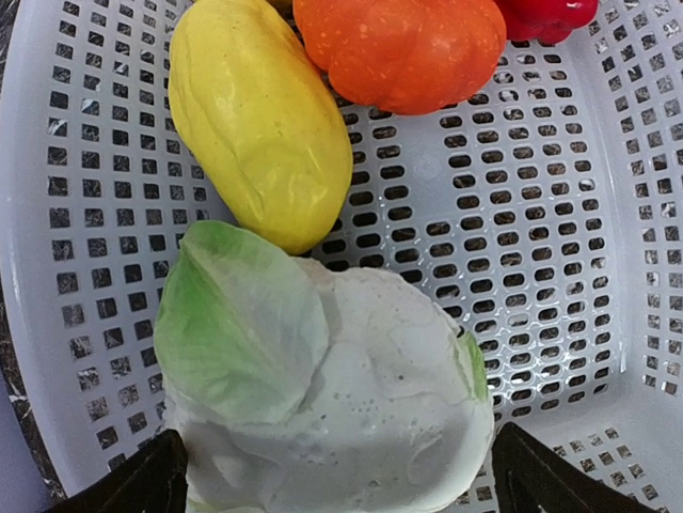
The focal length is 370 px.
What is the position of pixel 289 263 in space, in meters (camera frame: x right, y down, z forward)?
(-0.012, 0.002, 0.103)

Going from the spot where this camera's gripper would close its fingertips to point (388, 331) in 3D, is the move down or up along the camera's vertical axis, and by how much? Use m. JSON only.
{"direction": "up", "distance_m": 0.033}

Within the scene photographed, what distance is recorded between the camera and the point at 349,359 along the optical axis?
0.099m

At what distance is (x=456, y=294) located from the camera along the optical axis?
159mm

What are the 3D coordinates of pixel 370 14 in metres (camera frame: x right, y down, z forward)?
(0.012, -0.074, 0.095)

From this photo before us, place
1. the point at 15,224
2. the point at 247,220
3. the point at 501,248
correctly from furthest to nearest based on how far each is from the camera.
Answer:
the point at 501,248
the point at 247,220
the point at 15,224

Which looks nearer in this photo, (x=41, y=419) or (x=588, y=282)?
(x=41, y=419)

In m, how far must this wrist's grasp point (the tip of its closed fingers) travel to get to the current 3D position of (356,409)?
0.013

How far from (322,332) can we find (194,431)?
4.7 cm

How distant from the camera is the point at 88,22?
100 mm

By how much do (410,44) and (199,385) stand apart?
0.382 feet

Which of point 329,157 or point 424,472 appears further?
point 329,157

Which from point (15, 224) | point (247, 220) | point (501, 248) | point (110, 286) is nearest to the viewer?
point (15, 224)

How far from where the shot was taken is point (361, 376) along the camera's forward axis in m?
0.098

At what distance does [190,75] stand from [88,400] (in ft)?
0.386

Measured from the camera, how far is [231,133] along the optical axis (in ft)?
0.383

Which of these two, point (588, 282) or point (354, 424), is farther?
point (588, 282)

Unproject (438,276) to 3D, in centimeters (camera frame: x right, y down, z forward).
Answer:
(4.8, 0.8, 16.2)

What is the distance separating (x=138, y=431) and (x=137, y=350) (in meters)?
0.029

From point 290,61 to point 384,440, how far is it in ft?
0.419

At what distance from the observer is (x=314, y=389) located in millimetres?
93

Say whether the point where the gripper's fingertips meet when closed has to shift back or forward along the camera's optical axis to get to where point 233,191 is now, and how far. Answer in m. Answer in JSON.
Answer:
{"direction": "forward", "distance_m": 0.036}

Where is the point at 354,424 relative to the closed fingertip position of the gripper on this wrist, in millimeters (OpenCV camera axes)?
(4, -8, 2)

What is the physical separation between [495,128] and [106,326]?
0.178 meters

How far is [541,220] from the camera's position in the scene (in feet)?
0.490

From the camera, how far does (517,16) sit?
11.2cm

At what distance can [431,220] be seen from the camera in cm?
15.7
